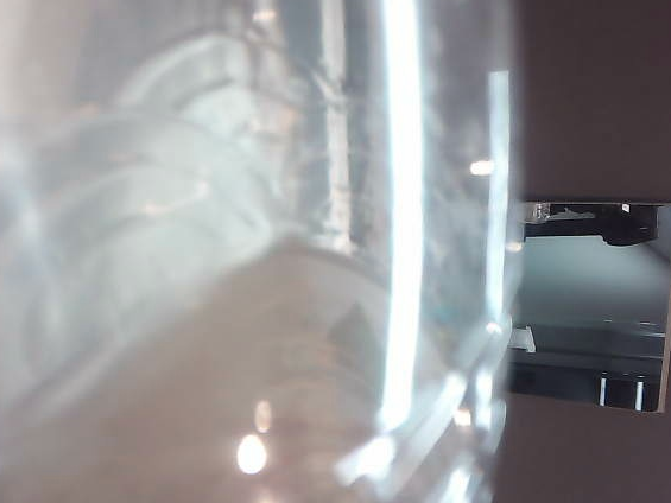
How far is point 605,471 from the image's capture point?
0.54 meters

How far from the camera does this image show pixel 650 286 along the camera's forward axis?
49.3 centimetres

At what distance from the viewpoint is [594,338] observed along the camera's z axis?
0.52 metres

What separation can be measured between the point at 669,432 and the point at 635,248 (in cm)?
17.8

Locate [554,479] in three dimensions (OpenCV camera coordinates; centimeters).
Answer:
(22.7, 23.8, 56.4)

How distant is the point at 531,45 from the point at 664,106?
124 millimetres

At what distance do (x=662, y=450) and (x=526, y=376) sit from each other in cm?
13.5

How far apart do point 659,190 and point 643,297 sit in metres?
0.10

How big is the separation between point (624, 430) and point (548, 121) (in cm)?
30.5

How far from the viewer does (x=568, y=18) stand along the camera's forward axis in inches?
18.98

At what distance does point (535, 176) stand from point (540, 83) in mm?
84

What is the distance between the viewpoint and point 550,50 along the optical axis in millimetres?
492

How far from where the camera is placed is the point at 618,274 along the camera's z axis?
502 millimetres

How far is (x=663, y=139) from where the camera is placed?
468mm

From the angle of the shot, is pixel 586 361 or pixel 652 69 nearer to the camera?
pixel 652 69

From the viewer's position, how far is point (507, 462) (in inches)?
22.90

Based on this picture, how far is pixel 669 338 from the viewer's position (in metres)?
0.49

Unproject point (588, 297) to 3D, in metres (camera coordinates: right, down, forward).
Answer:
(0.240, 0.044, 0.516)

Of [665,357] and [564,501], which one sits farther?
[564,501]

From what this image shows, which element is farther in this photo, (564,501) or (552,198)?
(564,501)

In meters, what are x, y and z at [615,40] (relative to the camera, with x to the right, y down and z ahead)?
(0.242, -0.182, 0.470)
